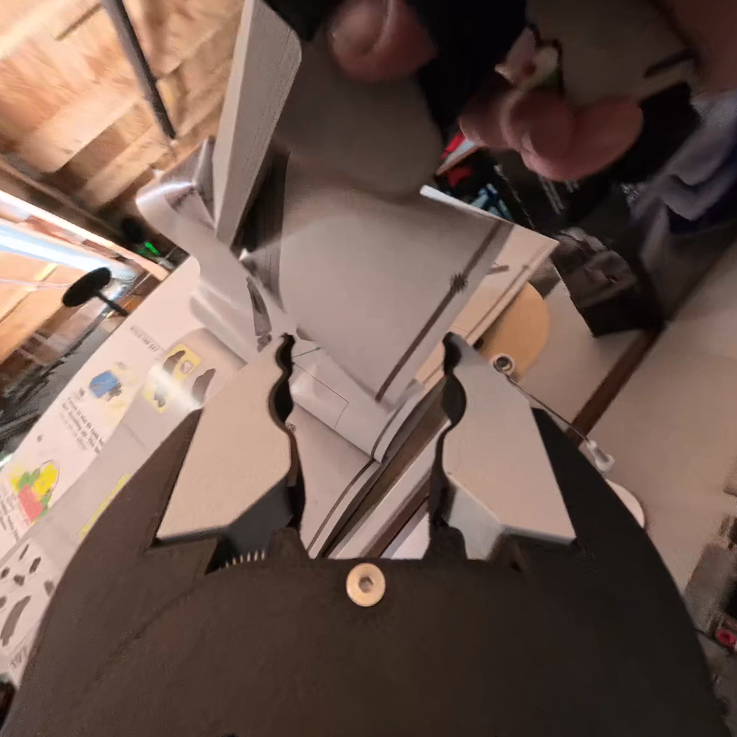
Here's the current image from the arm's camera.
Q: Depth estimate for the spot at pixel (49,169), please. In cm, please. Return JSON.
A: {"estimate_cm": 307.1}
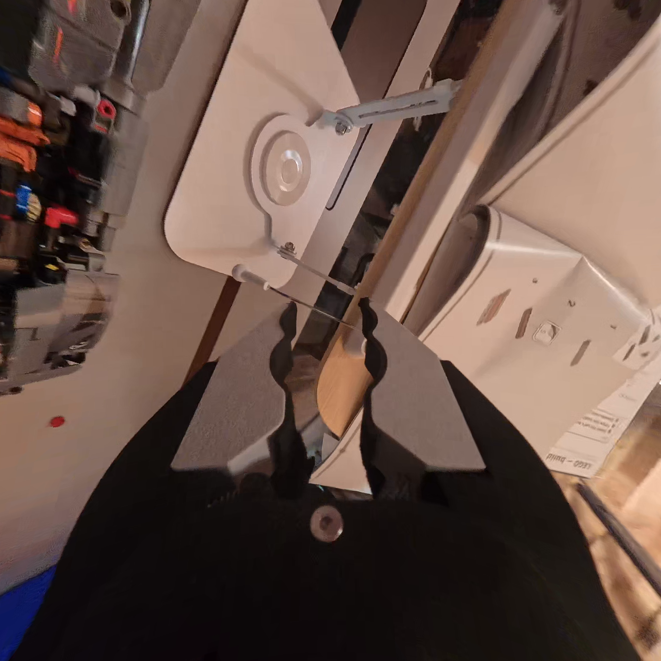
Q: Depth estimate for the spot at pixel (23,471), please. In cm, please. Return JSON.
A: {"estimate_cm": 21.2}
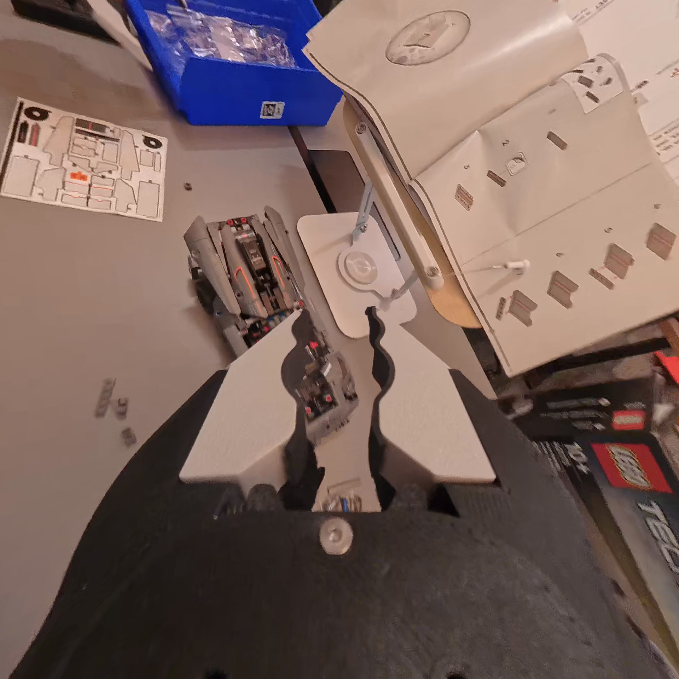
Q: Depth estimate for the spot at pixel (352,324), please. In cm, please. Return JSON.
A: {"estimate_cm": 45.1}
